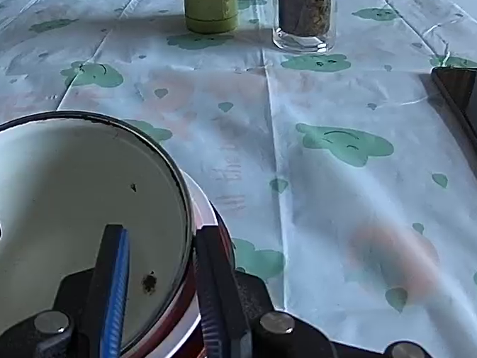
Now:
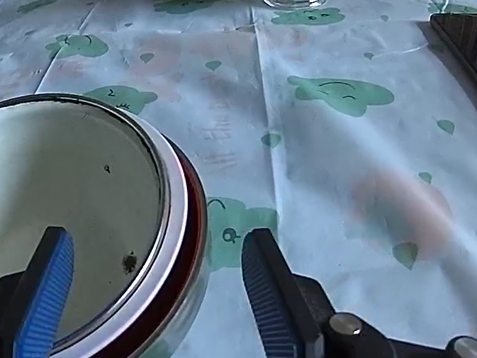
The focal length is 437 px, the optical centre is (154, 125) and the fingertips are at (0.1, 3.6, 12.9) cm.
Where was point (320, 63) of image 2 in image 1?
[325, 111]
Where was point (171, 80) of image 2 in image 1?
[184, 118]
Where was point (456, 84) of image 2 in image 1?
[451, 138]
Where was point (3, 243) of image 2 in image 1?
[22, 258]
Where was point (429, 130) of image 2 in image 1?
[424, 183]
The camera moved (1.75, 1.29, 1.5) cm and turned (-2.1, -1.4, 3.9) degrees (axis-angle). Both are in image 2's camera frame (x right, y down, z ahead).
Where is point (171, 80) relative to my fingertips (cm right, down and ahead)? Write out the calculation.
Match in image 1: (184, 118)
Lens distortion: small
Corrected for the turn = (184, 118) rotated by (2.1, 1.4, -3.9) degrees = (194, 100)
Disparity in x = 194 − 171 = 23 px
Pixels from centre = 194 − 154 = 40 px
Depth = (focal length × move right − pixels from centre × move ahead) ÷ disparity = (437 × 1.75 − 40 × 1.5) ÷ 23 = (764.75 − 60) ÷ 23 = 704.75 ÷ 23 = 30.6 cm
Right of the camera = (x − centre x) × depth ÷ focal length = (171 − 154) × 30.6 ÷ 437 = 1.2 cm
Down from the camera = (y − centre y) × depth ÷ focal length = (80 − 125) × 30.6 ÷ 437 = -3.2 cm
From the fingertips = (right, down, depth) − fingertips = (1.2, -3.2, 30.6) − (0.1, 3.6, 12.9) = (1.1, -6.8, 17.7) cm
Would the fingertips close on that exact spot? no
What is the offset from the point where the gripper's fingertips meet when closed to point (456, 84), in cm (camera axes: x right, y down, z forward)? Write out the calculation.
Match in image 1: (451, 138)
Lens distortion: too large to triangulate
Depth by eye ≈ 24.3 cm
Right of the camera ≈ 20.4 cm
Down from the camera ≈ -2.8 cm
From the fingertips = (right, down, depth) − fingertips = (20.4, -2.8, 24.3) − (0.1, 3.6, 12.9) = (20.3, -6.4, 11.4) cm
Would the fingertips close on that exact spot? no
